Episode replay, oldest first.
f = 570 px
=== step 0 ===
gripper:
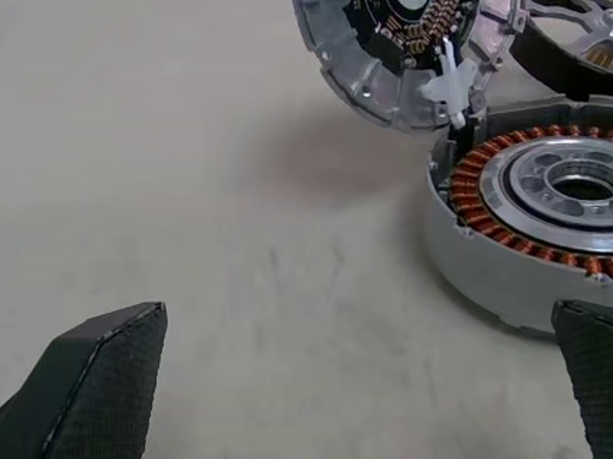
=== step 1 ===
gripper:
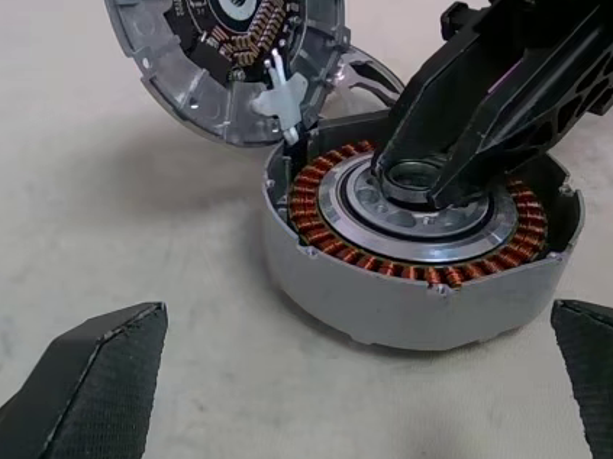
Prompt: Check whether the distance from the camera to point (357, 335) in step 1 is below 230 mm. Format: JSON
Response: {"result": true}

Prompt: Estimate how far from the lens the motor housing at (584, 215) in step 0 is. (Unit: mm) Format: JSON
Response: {"result_mm": 160}

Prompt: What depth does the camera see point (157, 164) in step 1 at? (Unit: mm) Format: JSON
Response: {"result_mm": 218}

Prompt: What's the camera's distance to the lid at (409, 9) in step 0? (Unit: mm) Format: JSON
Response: {"result_mm": 180}

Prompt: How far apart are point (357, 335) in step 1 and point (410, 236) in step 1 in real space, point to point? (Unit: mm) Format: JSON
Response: {"result_mm": 31}

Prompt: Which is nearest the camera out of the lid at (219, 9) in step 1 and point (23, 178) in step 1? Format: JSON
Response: {"result": "lid at (219, 9) in step 1"}

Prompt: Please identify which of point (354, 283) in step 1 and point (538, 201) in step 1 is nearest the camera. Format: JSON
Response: {"result": "point (354, 283) in step 1"}

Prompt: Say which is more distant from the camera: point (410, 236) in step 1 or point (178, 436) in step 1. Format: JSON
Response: {"result": "point (410, 236) in step 1"}

